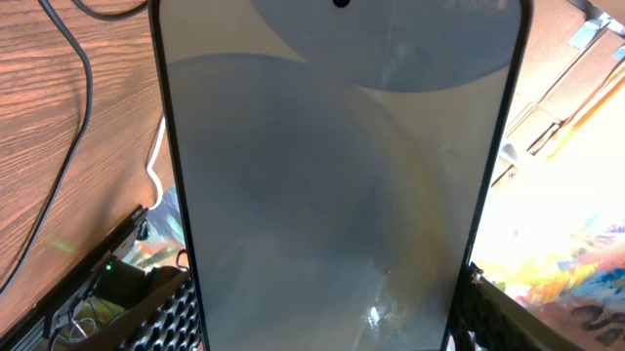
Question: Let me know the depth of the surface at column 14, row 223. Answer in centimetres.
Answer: 30.5cm.

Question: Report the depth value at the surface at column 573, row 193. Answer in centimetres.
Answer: 104.6cm.

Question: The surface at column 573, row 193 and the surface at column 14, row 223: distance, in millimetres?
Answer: 1375mm.

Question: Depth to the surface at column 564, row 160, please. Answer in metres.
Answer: 0.982m.

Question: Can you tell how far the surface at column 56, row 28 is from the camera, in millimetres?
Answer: 241mm.

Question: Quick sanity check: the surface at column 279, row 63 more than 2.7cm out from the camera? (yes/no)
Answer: Yes.

